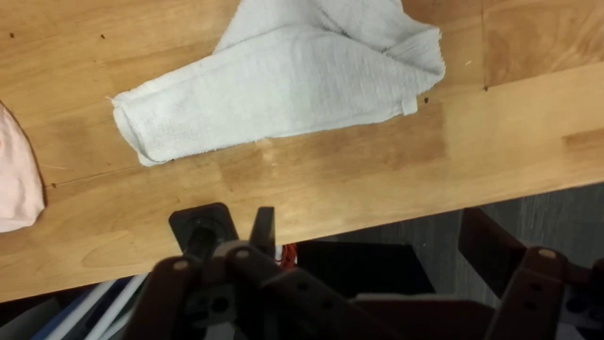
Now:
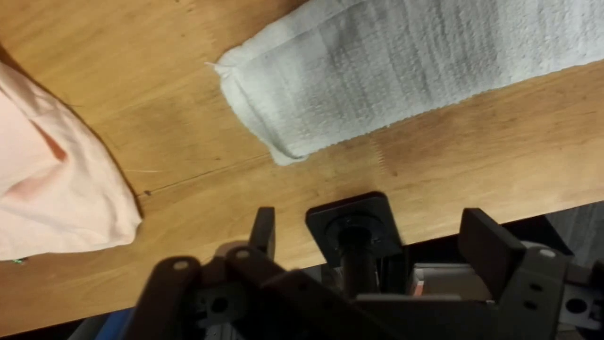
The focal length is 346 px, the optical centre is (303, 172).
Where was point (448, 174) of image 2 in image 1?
[266, 194]
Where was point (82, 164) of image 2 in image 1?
[9, 152]
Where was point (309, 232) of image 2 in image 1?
[172, 231]
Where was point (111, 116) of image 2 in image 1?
[39, 124]
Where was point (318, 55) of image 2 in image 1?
[173, 102]
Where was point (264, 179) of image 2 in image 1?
[140, 183]
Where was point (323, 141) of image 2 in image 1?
[173, 154]
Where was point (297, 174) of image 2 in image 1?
[164, 182]
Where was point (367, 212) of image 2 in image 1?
[213, 217]
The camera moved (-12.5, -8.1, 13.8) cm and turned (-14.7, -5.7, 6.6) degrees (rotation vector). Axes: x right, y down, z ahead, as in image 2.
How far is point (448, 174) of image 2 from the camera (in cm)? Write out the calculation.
Match in image 1: (266, 194)
Lens distortion: small
Without the rotation = (266, 194) rotated by (14.7, 5.7, -6.6) degrees = (298, 107)
Shift in x = 298 − 448 = -150 px
Pixels from centre = 298 − 303 = -5 px
Depth = (focal length × move right − pixels from centre × move ahead) / shift = (346 × (-12.5) − (-5) × 13.8) / (-150) = (-4325 − (-69)) / (-150) = -4256 / (-150) = 28.4 cm
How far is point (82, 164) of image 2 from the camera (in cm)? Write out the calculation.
Match in image 1: (9, 152)
Lens distortion: small
Without the rotation = (9, 152) rotated by (14.7, 5.7, -6.6) degrees = (50, 96)
Shift in y = 96 − 164 = -68 px
Pixels from centre = 96 − 172 = -76 px
Depth = (focal length × move down − pixels from centre × move ahead) / shift = (346 × (-8.1) − (-76) × 13.8) / (-68) = (-2802.6 − (-1048.8)) / (-68) = -1753.8 / (-68) = 25.8 cm
